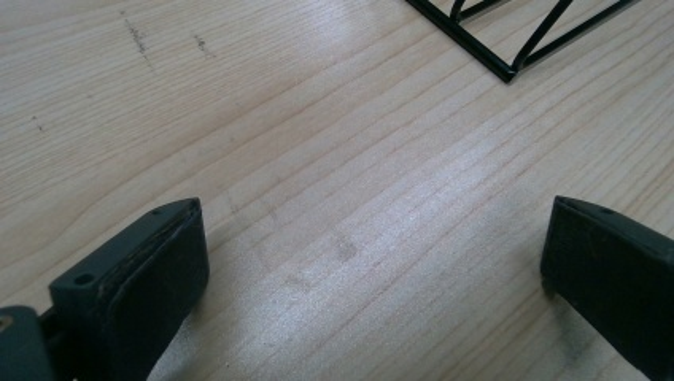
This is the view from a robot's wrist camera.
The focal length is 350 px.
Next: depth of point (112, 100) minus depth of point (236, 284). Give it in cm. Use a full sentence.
Relative to point (236, 284), point (112, 100) is further back by 2.8 centimeters.
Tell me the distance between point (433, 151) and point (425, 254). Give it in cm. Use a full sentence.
The estimated distance from point (425, 254) to point (433, 151) is 3.6 centimeters.
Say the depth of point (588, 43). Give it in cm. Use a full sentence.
Point (588, 43) has a depth from the camera of 13.7 centimeters.
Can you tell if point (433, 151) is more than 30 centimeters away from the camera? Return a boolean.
false
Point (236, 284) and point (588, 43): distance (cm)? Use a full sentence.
The direct distance between point (236, 284) and point (588, 43) works out to 16.0 centimeters.
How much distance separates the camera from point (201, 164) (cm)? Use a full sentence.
The depth of point (201, 164) is 11.5 centimeters.
